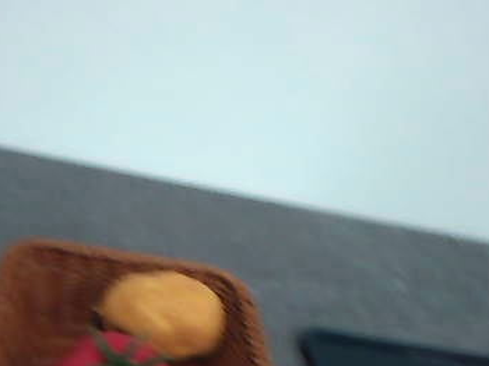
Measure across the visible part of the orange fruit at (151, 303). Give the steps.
True span ≈ 9.0 cm
Edge pixels: (116, 282), (218, 342)
Span in pixels = √((218 - 116)² + (342 - 282)²) = 118 px
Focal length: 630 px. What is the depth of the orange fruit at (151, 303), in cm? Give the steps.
Distance from the camera = focal length × true span / span in pixels = 630 × 9.0 / 118 = 48.1 cm
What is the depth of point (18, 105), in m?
0.735
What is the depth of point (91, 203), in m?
0.700
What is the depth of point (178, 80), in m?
0.744
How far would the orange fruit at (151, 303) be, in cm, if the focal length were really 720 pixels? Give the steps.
Distance from the camera = focal length × true span / span in pixels = 720 × 9.0 / 118 = 54.9 cm
